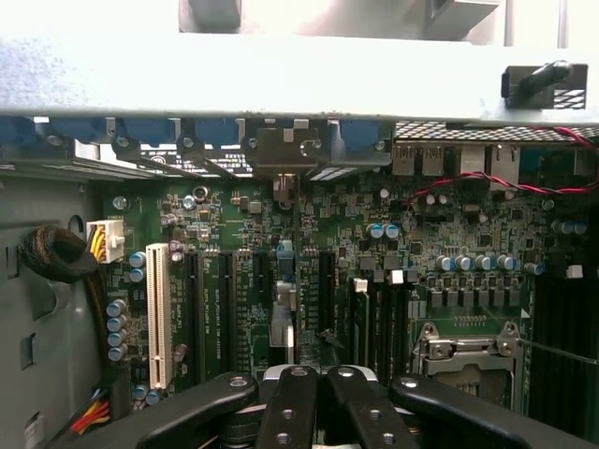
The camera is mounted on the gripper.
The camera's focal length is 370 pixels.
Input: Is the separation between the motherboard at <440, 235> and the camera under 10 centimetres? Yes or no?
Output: no
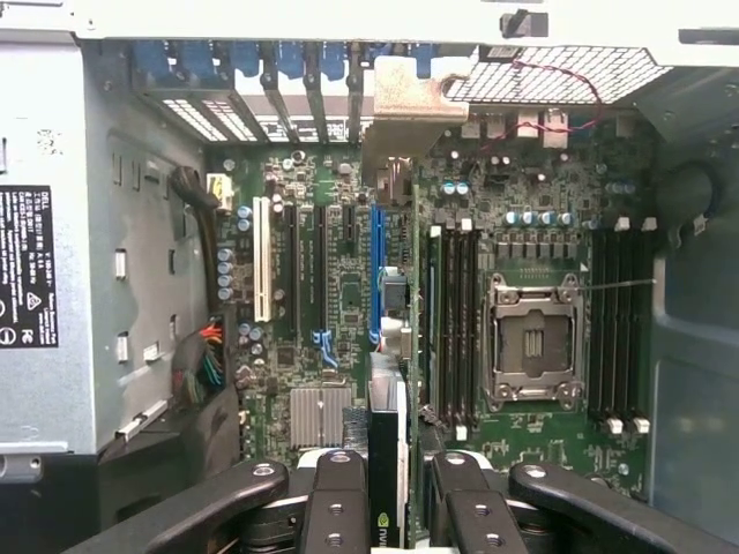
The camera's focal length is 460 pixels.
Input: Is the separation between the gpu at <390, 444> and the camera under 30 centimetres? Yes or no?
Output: yes
